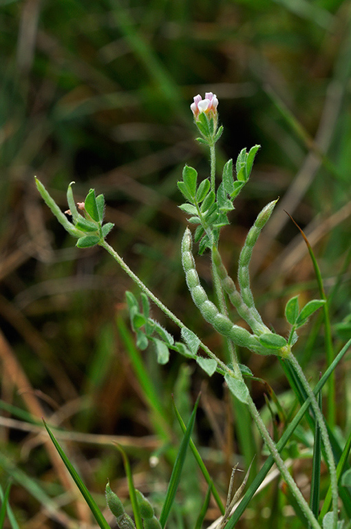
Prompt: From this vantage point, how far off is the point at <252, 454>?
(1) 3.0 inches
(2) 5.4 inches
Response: 2

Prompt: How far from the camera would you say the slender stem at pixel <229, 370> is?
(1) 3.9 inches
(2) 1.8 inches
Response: 1

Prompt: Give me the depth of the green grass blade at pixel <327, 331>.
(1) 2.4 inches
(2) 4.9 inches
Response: 2

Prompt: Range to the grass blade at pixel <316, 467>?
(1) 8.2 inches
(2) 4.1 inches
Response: 2

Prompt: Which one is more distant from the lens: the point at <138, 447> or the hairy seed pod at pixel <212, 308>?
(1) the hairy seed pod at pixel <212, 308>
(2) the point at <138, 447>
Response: 2

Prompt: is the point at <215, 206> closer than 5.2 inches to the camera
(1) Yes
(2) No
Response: 1

